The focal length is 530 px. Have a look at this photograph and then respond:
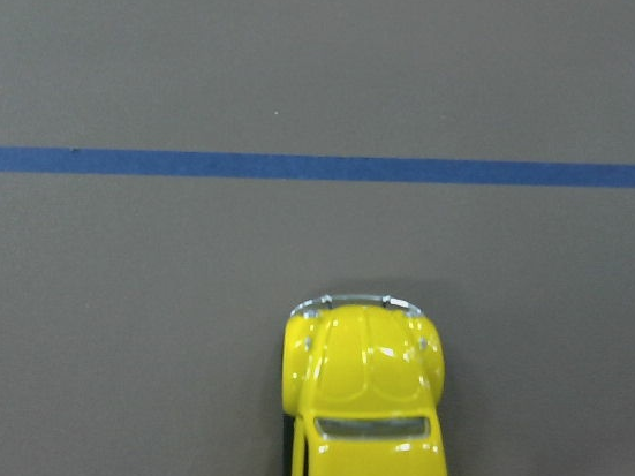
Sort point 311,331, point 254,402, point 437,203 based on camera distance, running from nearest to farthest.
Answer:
point 311,331 < point 254,402 < point 437,203

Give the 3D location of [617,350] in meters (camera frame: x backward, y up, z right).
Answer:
(-0.184, -0.039, 0.104)

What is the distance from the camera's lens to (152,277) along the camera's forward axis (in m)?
0.181

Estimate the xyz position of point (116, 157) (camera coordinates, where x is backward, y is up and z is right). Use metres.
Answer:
(-0.196, 0.029, -0.073)

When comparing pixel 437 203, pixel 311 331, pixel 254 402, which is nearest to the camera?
pixel 311 331

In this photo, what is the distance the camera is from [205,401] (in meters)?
0.168

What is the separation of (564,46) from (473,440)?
17.0 cm

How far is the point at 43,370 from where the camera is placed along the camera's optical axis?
16.8 cm

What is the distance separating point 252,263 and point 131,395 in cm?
5.7

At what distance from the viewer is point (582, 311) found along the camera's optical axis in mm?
188

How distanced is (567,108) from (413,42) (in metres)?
0.070

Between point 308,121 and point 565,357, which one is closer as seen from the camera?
point 565,357

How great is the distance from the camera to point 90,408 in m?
0.165

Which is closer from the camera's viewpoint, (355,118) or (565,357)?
(565,357)

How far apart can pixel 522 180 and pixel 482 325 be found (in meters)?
0.061

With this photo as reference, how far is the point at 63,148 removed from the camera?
0.196m

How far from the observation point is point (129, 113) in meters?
0.203

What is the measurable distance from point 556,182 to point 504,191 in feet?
0.072

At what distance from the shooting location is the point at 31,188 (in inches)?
7.44

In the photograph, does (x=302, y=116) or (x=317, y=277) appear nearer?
(x=317, y=277)

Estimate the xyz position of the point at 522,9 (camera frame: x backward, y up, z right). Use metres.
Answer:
(-0.236, 0.101, 0.091)

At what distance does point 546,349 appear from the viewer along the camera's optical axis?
0.182 m

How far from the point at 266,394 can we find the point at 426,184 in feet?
0.315
